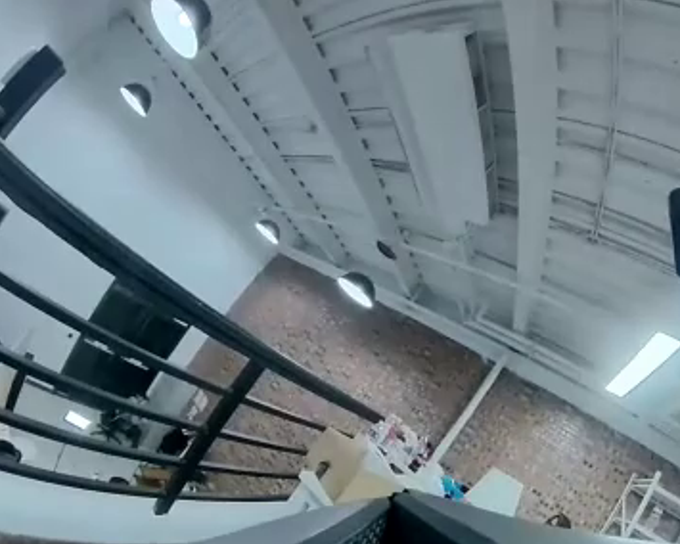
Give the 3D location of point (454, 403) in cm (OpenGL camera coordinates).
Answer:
(157.4, -178.2, -349.3)

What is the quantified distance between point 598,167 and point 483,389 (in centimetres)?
304.1

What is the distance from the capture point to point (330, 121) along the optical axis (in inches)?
105.37

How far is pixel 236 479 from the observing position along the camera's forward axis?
10.173 ft

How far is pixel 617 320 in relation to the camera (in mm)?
2148

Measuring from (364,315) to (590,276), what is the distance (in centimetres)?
353.1

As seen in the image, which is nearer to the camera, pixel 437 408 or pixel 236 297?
pixel 437 408

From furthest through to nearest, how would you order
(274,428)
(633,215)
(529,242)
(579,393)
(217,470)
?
(274,428)
(579,393)
(529,242)
(633,215)
(217,470)

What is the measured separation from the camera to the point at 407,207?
348.5 cm

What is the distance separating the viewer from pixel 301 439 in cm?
389.8

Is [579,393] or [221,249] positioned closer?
[579,393]

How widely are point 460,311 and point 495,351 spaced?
837mm

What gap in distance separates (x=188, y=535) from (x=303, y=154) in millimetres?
4097

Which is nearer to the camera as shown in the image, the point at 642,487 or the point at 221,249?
the point at 642,487

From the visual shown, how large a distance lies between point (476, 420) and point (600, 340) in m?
1.962

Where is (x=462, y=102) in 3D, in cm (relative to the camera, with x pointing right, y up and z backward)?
(65.8, 102.2, -156.1)

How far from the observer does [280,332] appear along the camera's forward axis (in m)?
5.394

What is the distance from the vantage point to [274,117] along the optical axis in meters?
3.691

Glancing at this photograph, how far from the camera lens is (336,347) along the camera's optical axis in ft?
15.606

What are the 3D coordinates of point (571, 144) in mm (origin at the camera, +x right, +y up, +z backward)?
(1473, 957, -1581)

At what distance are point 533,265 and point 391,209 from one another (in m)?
1.858

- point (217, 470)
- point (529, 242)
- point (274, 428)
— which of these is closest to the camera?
point (217, 470)

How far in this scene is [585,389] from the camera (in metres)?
2.892
